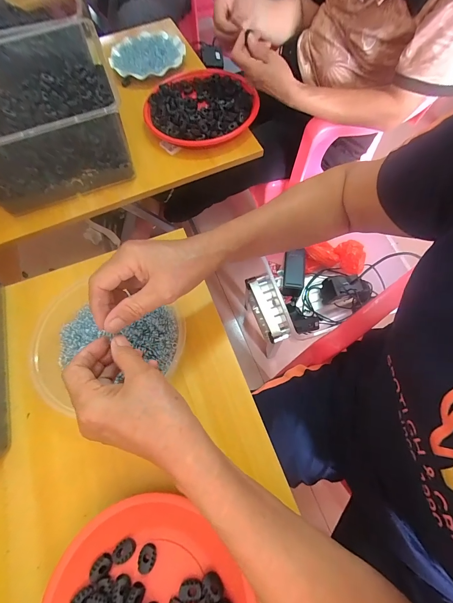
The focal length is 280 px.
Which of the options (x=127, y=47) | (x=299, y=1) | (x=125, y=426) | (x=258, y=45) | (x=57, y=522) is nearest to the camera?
(x=125, y=426)

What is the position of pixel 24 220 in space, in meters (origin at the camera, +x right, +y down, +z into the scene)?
(-0.374, -0.151, 0.520)

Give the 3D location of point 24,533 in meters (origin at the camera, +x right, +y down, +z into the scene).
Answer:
(-0.218, 0.250, 0.303)

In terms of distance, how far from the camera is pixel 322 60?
0.604 m

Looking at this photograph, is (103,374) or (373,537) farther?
(373,537)

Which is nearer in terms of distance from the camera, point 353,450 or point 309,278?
point 353,450

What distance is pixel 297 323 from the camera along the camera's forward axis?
2.198ft

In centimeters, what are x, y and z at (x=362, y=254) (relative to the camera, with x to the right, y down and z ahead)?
(33.8, -11.8, 70.0)

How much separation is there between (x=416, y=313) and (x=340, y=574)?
354 mm

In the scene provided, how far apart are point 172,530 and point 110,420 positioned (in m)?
0.178

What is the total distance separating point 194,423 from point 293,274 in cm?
53.3

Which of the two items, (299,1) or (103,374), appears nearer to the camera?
(103,374)

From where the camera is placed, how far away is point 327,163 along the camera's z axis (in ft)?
2.406

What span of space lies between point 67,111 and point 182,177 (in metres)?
0.264

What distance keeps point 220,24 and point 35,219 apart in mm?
520

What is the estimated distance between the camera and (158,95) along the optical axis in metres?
0.605

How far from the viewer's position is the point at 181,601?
270 millimetres

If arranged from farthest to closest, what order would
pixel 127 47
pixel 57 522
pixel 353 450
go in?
pixel 127 47 → pixel 353 450 → pixel 57 522

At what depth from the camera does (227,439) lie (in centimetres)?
33.8

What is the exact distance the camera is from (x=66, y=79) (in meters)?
0.566

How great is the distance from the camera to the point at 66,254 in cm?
108.9

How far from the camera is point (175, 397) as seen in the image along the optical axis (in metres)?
0.232

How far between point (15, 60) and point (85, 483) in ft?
2.587
